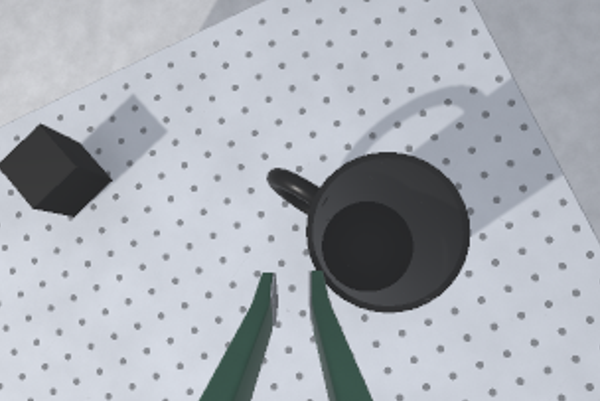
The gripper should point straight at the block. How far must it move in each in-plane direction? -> The move is 16.7 cm to the left and 1.6 cm up.
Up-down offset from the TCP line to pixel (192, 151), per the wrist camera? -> Moving 1.9 cm up aligns it.
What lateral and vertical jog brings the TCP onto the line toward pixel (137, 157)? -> 12.8 cm to the left and 1.4 cm up, then it's aligned.
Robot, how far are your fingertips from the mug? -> Something like 12.7 cm.
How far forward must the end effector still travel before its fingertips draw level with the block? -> That'd be 11.1 cm.
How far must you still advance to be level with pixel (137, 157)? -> I'd say 15.7 cm.
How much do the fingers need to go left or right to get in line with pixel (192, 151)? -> From here, 8.3 cm to the left.
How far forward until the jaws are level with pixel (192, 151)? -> 15.5 cm from the fingertips.
